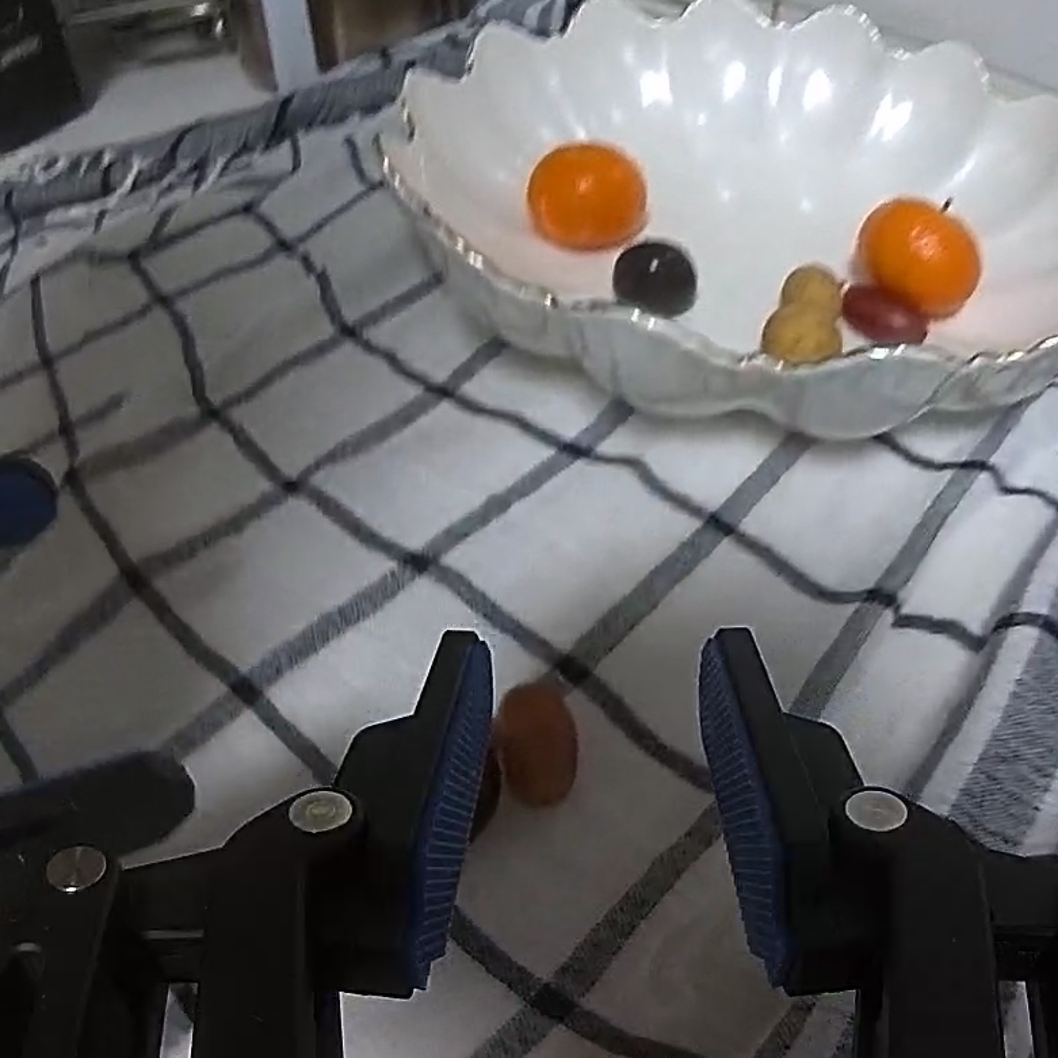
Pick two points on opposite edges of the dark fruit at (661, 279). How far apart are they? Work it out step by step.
True size ≈ 2.9 cm
Opposite edges: (613, 275), (696, 282)
Size in the image = √((696 - 613)² + (282 - 275)²) = 83 px
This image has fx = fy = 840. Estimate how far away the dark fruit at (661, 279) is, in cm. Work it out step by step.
Distance = focal length × true size / size in the image = 840 × 2.9 / 83 = 29.3 cm
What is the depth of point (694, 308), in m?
0.298
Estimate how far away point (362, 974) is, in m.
0.064
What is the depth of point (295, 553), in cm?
23.1
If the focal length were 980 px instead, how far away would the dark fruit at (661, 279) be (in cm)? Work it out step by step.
Distance = focal length × true size / size in the image = 980 × 2.9 / 83 = 34.2 cm
